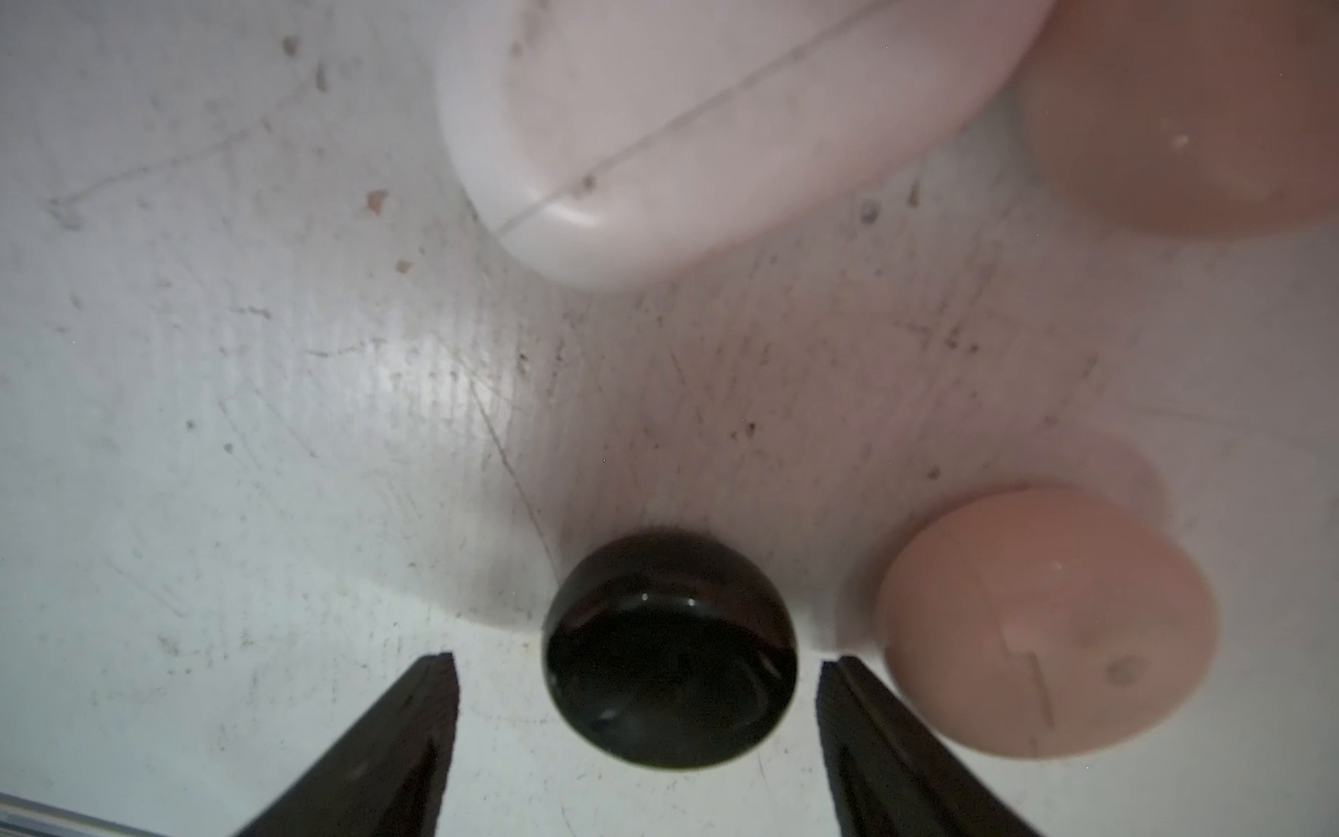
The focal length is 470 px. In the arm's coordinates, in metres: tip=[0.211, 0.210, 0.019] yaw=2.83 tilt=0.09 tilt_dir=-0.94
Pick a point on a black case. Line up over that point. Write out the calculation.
Black case: at (670, 652)
Where the gripper would land: (650, 684)
Error right in the picture ≈ 0.004 m
Error up in the picture ≈ 0.016 m
Picture right, in the arm's axes = (cos(yaw), sin(yaw)) = (cos(2.83), sin(2.83)) = (-0.952, 0.307)
Picture up, in the arm's axes = (-sin(yaw), cos(yaw)) = (-0.307, -0.952)
Move = error right * picture right + error up * picture up = 0.004 * (-0.952, 0.307) + 0.016 * (-0.307, -0.952) = (-0.009, -0.014) m
New position = tip + move = (0.211, 0.210) + (-0.009, -0.014) = (0.202, 0.196) m
Length of the move = sqrt((-0.009)^2 + (-0.014)^2) = 0.017 m
Lined up to begin with (within 0.02 m)? 0.017 < 0.02, so yes
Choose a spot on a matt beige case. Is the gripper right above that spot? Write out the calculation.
Matt beige case: at (1044, 623)
Where the gripper would land: (650, 684)
Error right in the picture ≈ 0.064 m
Error up in the picture ≈ 0.028 m
Picture right, in the arm's axes = (cos(yaw), sin(yaw)) = (cos(2.83), sin(2.83)) = (-0.952, 0.307)
Picture up, in the arm's axes = (-sin(yaw), cos(yaw)) = (-0.307, -0.952)
Move = error right * picture right + error up * picture up = 0.064 * (-0.952, 0.307) + 0.028 * (-0.307, -0.952) = (-0.070, -0.007) m
New position = tip + move = (0.211, 0.210) + (-0.070, -0.007) = (0.141, 0.203) m
Length of the move = sqrt((-0.070)^2 + (-0.007)^2) = 0.070 m
Lined up (within 0.02 m)? 0.070 >= 0.02, so no
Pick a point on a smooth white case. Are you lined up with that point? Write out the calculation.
Smooth white case: at (710, 123)
Where the gripper would land: (650, 684)
Error right in the picture ≈ 0.006 m
Error up in the picture ≈ 0.091 m
Picture right, in the arm's axes = (cos(yaw), sin(yaw)) = (cos(2.83), sin(2.83)) = (-0.952, 0.307)
Picture up, in the arm's axes = (-sin(yaw), cos(yaw)) = (-0.307, -0.952)
Move = error right * picture right + error up * picture up = 0.006 * (-0.952, 0.307) + 0.091 * (-0.307, -0.952) = (-0.034, -0.085) m
New position = tip + move = (0.211, 0.210) + (-0.034, -0.085) = (0.177, 0.125) m
Length of the move = sqrt((-0.034)^2 + (-0.085)^2) = 0.092 m
Lined up (within 0.02 m)? 0.092 >= 0.02, so no
